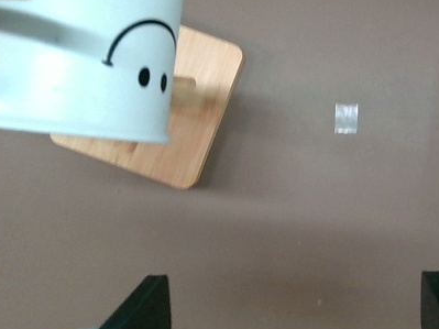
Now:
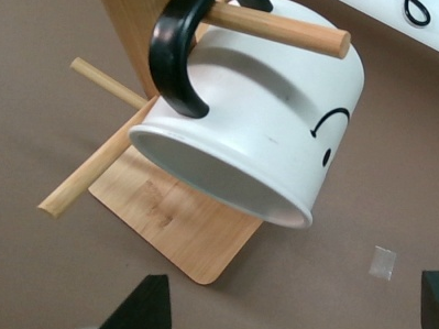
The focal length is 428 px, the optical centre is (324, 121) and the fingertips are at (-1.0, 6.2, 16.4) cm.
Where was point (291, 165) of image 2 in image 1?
[94, 106]
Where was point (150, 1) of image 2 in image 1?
out of view
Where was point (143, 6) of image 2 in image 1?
out of view
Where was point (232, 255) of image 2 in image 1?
[204, 155]
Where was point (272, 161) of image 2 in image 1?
[70, 110]
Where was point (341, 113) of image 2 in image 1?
[144, 27]
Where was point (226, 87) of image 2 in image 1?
out of view
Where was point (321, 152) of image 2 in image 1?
[131, 76]
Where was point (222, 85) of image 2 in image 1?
out of view
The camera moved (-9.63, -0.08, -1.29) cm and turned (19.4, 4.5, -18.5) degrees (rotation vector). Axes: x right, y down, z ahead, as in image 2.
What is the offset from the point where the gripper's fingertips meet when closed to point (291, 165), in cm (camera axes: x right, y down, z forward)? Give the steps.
In image 1: (94, 106)
Lens distortion: small
Without the rotation = (94, 106) rotated by (-19.4, -4.5, 18.5) degrees = (39, 170)
Disparity in x = 39 - 291 = -252 px
Pixels from centre = 39 - 324 = -285 px
Depth = (focal length × move right - pixels from centre × move ahead) / disparity = (428 × (-9.63) - (-285) × (-1.29)) / (-252) = (-4121.64 - 367.65) / (-252) = -4489.29 / (-252) = 17.8 cm
Right of the camera = (x - centre x) × depth / focal length = (291 - 324) × 17.8 / 428 = -1.4 cm
Down from the camera = (y - centre y) × depth / focal length = (165 - 121) × 17.8 / 428 = 1.8 cm
Offset = (right, down, depth) - fingertips = (-1.4, 1.8, 17.8) - (-1.0, 6.2, 16.4) = (-0.4, -4.4, 1.4) cm
Would closing now pinch that exact spot? no
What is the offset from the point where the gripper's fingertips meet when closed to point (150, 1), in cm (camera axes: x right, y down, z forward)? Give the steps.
In image 1: out of view, so can't triangulate
Depth ≈ 15.4 cm
Right of the camera = (x - centre x) × depth / focal length = (150 - 324) × 15.4 / 428 = -6.3 cm
Down from the camera = (y - centre y) × depth / focal length = (1 - 121) × 15.4 / 428 = -4.3 cm
Offset = (right, down, depth) - fingertips = (-6.3, -4.3, 15.4) - (-1.0, 6.2, 16.4) = (-5.3, -10.5, -1.0) cm
Would closing now pinch that exact spot? no
